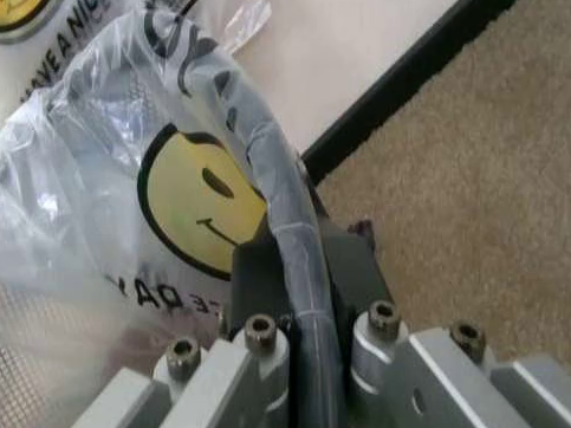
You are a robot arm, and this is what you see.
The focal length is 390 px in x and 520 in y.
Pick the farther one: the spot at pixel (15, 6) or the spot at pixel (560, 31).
the spot at pixel (560, 31)
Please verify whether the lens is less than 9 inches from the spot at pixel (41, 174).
yes
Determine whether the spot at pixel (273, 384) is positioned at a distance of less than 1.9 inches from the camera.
no
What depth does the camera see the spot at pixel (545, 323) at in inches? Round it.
14 inches
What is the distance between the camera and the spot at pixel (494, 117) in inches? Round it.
18 inches
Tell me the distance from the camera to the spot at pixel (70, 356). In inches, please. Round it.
8 inches
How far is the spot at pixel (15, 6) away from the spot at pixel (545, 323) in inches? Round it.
21 inches
